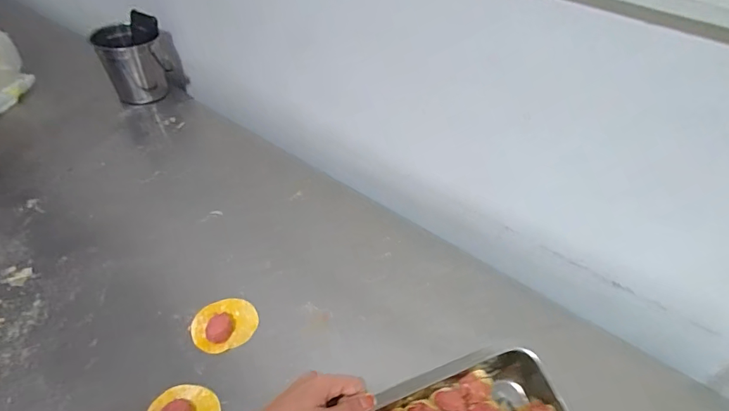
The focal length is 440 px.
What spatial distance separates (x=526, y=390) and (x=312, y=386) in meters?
0.23

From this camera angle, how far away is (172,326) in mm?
621

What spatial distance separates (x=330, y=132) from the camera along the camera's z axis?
1.47 meters

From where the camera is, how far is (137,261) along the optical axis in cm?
72.5

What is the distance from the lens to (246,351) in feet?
1.96

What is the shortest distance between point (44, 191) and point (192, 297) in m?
0.41

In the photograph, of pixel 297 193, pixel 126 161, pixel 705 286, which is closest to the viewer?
pixel 705 286

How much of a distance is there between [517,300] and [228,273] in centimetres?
44.3

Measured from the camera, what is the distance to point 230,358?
59.1cm

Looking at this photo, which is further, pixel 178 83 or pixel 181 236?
pixel 178 83

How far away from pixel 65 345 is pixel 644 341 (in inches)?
31.48

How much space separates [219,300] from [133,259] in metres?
0.19

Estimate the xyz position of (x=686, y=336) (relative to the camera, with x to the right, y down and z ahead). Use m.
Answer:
(0.453, 0.184, 0.577)

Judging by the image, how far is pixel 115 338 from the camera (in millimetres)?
614

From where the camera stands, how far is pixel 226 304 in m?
0.65

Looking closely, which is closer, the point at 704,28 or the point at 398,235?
the point at 704,28

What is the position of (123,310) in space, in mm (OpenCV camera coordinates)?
(-336, 147, 646)

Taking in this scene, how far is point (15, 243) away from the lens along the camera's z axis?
738 millimetres

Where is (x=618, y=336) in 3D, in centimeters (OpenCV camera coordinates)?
(38.3, 19.7, 62.9)

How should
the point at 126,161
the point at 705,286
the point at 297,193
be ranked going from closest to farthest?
the point at 705,286 → the point at 297,193 → the point at 126,161

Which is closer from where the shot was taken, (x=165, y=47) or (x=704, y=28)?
(x=704, y=28)

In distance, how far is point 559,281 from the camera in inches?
25.97

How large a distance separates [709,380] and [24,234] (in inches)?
41.08
